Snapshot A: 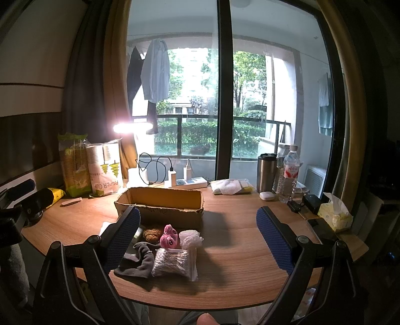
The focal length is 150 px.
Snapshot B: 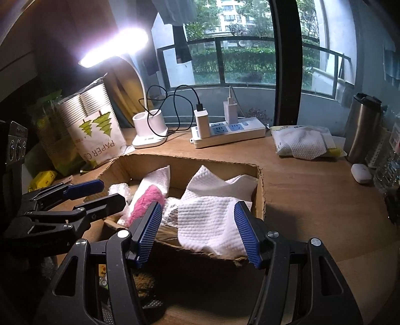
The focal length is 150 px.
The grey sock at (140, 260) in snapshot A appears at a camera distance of 262 millimeters.
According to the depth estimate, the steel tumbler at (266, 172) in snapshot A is 602 millimeters from the camera.
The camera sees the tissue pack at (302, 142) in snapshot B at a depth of 279 millimeters.
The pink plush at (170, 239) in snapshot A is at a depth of 315 millimeters.
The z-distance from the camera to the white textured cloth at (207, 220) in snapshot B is 180 millimeters.
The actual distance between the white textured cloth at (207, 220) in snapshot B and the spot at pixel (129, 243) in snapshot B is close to 122 millimeters.
